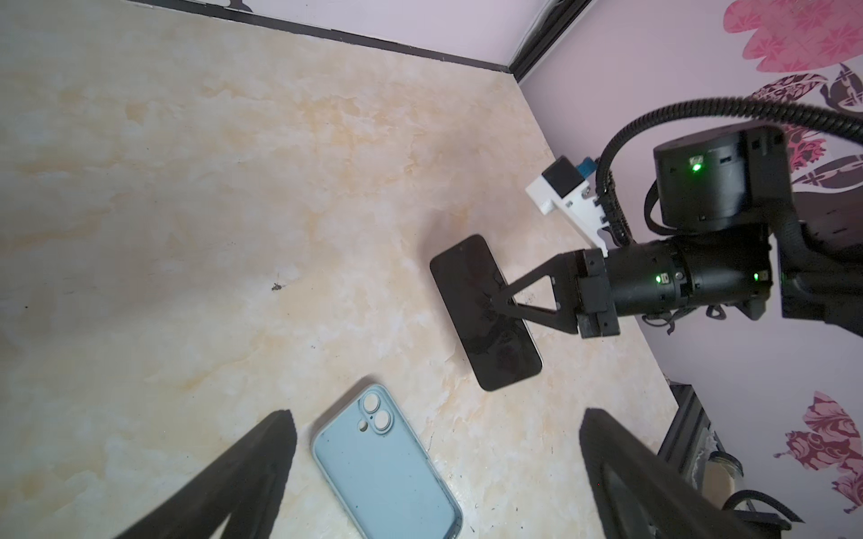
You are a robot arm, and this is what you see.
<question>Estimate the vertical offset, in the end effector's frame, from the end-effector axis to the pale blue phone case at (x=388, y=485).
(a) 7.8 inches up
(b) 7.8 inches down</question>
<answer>(b)</answer>
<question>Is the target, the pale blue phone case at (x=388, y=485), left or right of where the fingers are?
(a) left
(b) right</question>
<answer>(a)</answer>
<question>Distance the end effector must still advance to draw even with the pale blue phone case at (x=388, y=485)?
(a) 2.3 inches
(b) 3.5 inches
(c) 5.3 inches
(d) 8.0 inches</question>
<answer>(b)</answer>
